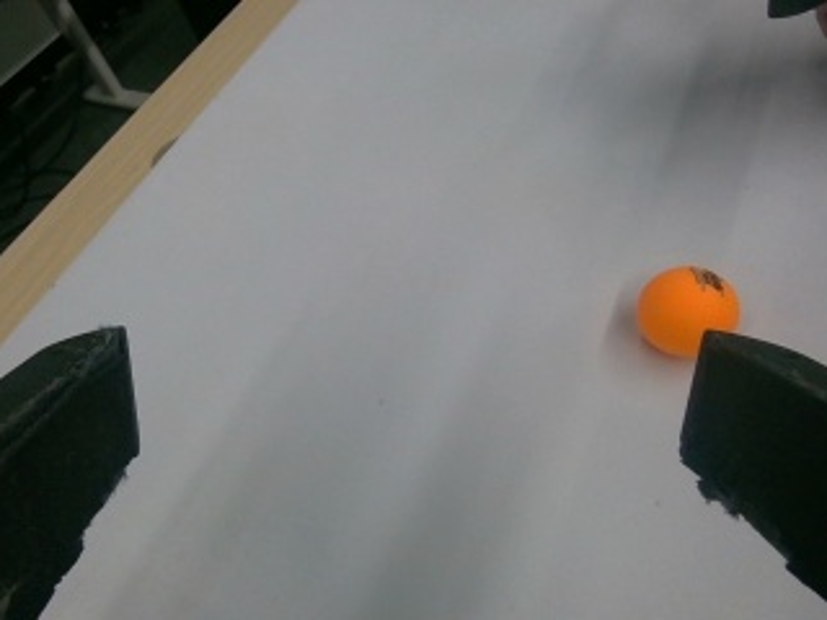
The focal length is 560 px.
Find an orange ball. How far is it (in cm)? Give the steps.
Position in the image: (688, 311)
Edges: (688, 267), (688, 357)
Apparent size = 357 − 267 = 90 px
True size ≈ 3.9 cm
Depth = focal length × true size ÷ apparent size = 560 × 3.9 ÷ 90 = 24.3 cm
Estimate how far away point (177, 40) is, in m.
1.946
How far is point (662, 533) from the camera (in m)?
0.224
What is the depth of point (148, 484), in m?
0.282
